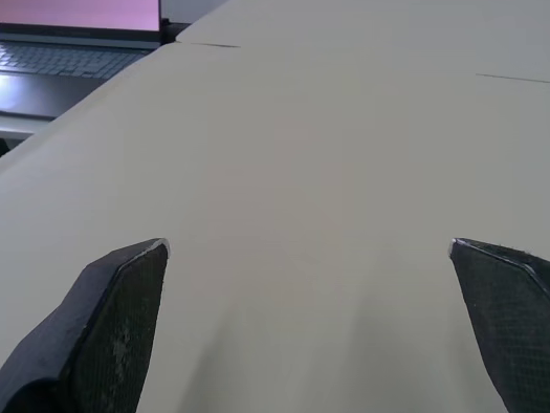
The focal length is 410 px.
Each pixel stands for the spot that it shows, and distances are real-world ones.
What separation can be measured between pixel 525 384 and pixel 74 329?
0.245 feet

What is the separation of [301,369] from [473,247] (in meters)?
0.060

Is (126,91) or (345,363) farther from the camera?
(126,91)

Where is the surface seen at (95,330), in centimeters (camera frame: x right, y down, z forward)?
(-2.7, 1.8, 6.1)

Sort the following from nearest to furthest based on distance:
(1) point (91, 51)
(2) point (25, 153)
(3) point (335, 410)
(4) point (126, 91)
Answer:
(3) point (335, 410), (2) point (25, 153), (4) point (126, 91), (1) point (91, 51)

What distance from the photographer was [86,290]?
0.068m

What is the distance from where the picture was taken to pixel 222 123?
0.232 metres

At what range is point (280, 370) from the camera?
0.391 ft

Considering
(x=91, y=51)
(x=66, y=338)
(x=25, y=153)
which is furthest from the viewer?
(x=91, y=51)

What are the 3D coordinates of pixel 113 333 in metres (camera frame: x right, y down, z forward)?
(-0.026, 0.021, 0.067)

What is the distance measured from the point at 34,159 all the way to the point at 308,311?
0.165m

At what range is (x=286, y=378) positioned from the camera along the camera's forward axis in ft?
0.384

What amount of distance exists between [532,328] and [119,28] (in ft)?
2.633

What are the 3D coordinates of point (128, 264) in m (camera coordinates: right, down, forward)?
(-0.027, 0.011, 0.076)

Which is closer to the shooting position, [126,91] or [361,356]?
[361,356]

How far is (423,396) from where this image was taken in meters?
0.107

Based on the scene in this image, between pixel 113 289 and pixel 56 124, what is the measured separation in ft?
0.680

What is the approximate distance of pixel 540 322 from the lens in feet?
0.221

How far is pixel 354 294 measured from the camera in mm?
137

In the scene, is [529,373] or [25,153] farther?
[25,153]

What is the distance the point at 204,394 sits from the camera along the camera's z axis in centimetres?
11.4

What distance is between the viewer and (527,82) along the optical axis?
9.98 inches

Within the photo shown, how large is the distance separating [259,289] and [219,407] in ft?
0.132
